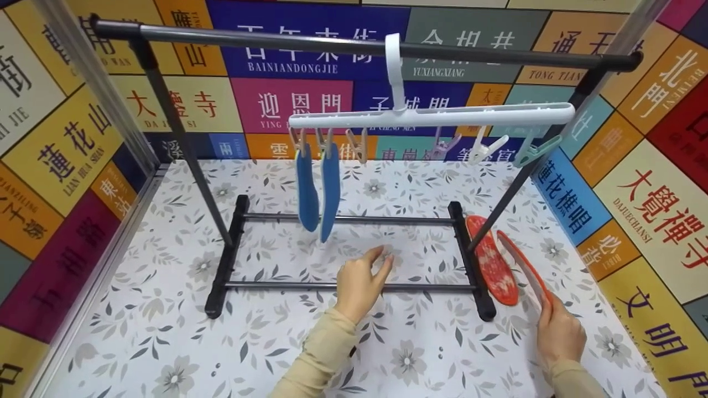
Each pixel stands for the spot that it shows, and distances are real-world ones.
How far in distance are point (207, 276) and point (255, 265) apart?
10.5 centimetres

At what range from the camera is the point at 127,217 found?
804 millimetres

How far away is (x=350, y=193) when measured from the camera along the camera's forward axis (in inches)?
33.01

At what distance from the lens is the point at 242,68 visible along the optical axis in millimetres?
712

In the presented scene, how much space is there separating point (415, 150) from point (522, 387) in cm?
65.4

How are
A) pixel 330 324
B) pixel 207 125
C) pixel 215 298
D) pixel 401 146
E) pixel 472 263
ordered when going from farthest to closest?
pixel 401 146 > pixel 207 125 > pixel 472 263 > pixel 215 298 > pixel 330 324

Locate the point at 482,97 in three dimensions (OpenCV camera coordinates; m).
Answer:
(0.369, -0.289, 0.791)

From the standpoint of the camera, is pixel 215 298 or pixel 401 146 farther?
pixel 401 146

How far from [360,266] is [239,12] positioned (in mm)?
576

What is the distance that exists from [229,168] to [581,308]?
98.3 centimetres

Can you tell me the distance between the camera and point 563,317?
1.651ft

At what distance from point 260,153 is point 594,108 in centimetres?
94.2

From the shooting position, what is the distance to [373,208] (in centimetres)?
80.9

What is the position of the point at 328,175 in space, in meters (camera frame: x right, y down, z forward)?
(-0.034, -0.051, 0.526)

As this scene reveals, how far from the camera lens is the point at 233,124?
83.4 cm

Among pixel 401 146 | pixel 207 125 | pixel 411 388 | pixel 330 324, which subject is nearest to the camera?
pixel 330 324

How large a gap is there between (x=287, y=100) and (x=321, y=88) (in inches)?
3.92

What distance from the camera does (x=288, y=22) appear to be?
633mm

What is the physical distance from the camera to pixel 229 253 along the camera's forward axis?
67.4 centimetres

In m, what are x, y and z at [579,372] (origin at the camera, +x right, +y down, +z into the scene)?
(0.370, 0.268, 0.463)

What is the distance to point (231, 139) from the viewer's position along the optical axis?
876mm

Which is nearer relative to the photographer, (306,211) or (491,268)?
(306,211)

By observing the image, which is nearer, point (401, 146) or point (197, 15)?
point (197, 15)
